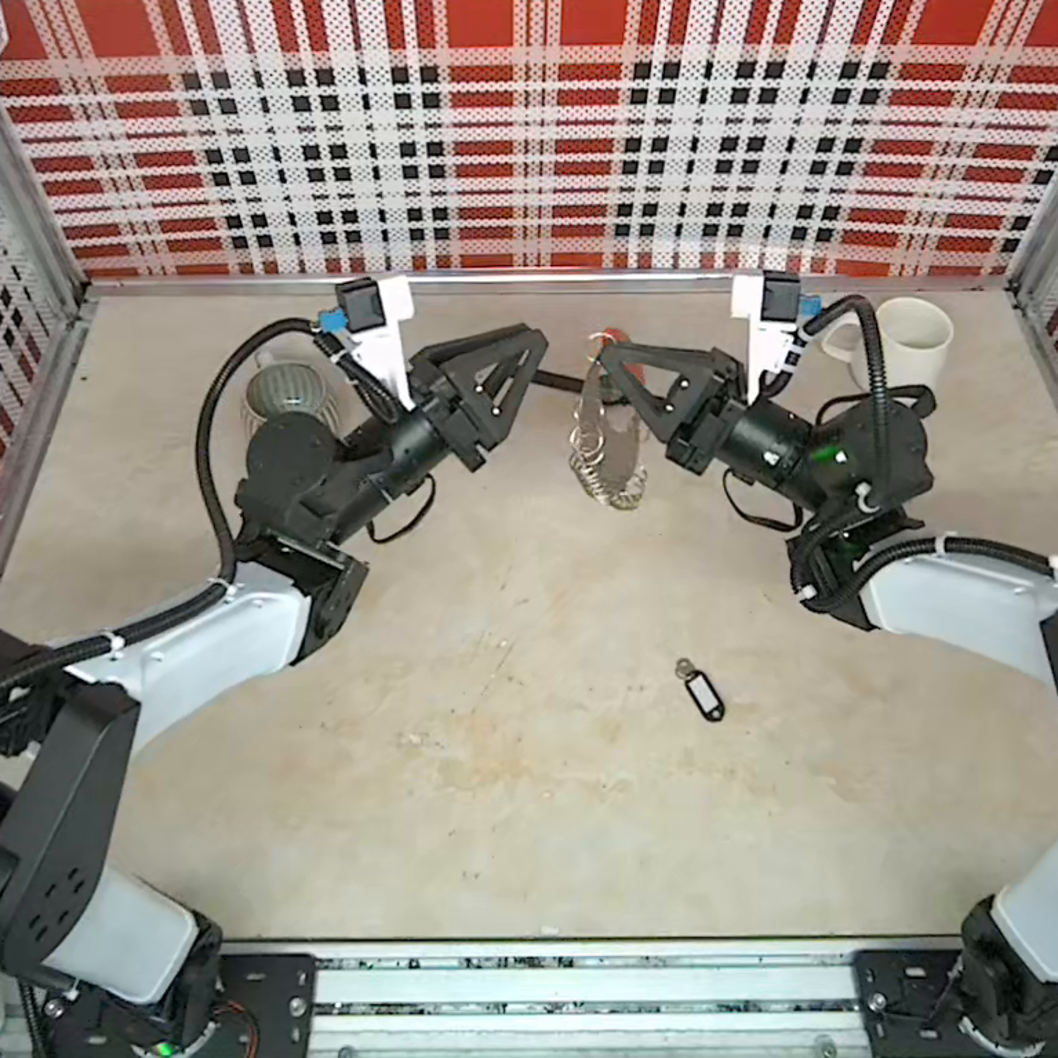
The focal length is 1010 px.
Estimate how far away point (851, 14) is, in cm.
102.5
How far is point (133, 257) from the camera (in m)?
1.268
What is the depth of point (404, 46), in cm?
105.0
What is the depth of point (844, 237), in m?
1.263
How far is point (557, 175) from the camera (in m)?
1.199
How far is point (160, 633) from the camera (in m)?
0.537
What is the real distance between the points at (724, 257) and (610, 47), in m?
0.343
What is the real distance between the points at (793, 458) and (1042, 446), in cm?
50.6
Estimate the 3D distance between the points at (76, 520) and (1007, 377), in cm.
102.7
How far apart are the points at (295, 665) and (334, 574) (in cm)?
6.2
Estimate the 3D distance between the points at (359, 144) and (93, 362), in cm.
40.9
